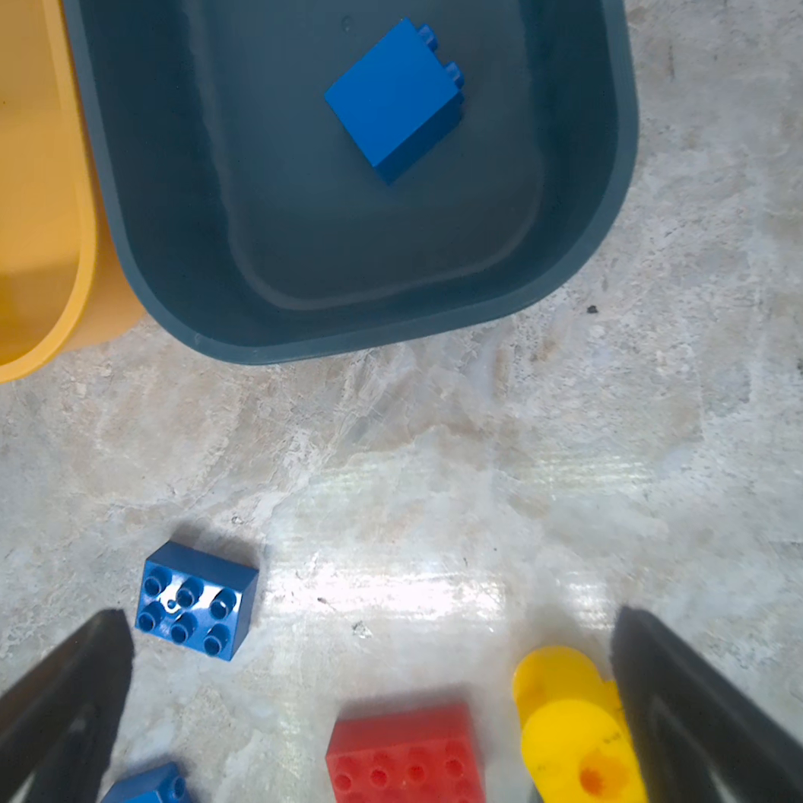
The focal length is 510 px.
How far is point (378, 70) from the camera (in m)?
0.181
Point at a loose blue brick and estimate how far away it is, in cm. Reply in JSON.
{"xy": [198, 598], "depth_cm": 22.7}
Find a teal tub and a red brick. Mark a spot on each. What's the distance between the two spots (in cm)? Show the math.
Teal tub: pixel (590, 207), depth: about 14.9 cm
Red brick: pixel (404, 756), depth: about 21.6 cm
Gap across the image: about 20.7 cm
Depth gap = 21.6 - 14.9 = 6.7 cm
Straight-line distance = sqrt(gap across the image^2 + depth gap^2) = sqrt(20.7^2 + 6.7^2) = 21.8 cm
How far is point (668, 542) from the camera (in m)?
0.209
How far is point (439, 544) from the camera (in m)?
0.226
